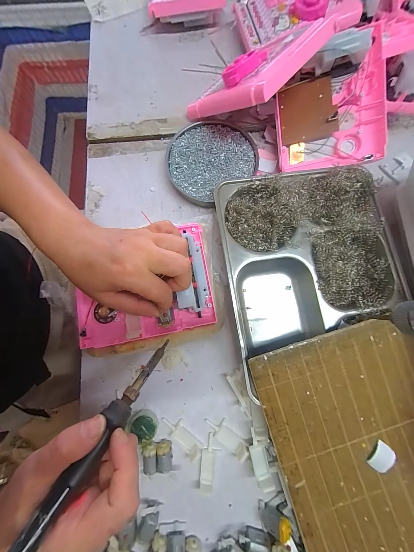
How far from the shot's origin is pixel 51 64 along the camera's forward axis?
89.7 cm

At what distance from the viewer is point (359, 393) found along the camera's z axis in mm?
230

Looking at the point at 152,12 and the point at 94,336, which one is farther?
the point at 152,12

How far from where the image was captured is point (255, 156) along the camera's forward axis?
31.6cm

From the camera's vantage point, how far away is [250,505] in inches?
9.81

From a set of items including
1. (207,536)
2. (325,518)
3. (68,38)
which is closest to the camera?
(325,518)

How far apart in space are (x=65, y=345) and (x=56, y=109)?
131.2 cm

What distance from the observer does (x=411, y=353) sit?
237mm

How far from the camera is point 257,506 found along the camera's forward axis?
24.9 cm

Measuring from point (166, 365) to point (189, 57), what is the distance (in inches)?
20.13

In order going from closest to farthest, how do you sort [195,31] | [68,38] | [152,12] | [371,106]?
[371,106] → [152,12] → [195,31] → [68,38]

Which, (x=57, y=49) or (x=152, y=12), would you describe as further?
(x=57, y=49)

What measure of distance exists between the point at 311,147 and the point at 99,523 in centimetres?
44.3

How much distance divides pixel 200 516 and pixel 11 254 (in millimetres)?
436

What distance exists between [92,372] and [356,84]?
1.716ft

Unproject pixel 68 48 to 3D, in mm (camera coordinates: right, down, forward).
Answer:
(-566, -930, 852)

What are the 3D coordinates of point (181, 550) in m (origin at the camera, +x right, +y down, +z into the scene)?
(-0.028, 0.299, 0.228)

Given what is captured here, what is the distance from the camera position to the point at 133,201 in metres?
0.329

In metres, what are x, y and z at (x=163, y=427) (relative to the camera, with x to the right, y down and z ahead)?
(-0.055, 0.193, 0.266)

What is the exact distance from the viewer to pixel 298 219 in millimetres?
271

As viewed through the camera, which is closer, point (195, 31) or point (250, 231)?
point (250, 231)

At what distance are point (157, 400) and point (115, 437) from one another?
0.435 feet

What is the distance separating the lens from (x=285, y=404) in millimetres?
227
